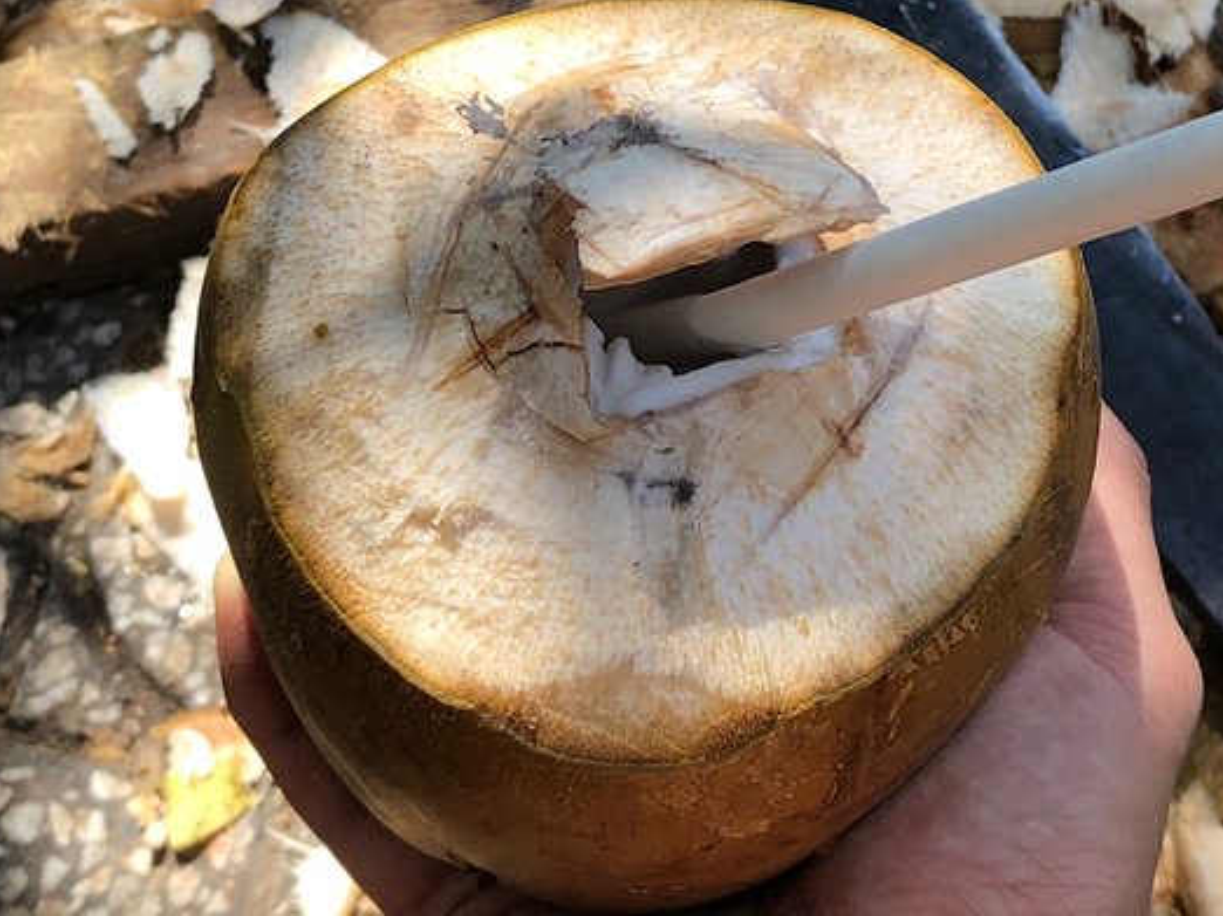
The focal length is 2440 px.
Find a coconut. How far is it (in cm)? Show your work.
Pixel: (622, 497)
Opposite edges: (607, 5), (664, 905)
Size in pixels = √((664 - 607)² + (905 - 5)²) = 902 px
Actual size ≈ 15.3 cm
Depth = focal length × actual size / size in pixels = 2440 × 15.3 / 902 = 41.4 cm
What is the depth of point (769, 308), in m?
0.408
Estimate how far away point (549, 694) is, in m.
0.399
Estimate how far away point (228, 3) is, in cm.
60.9
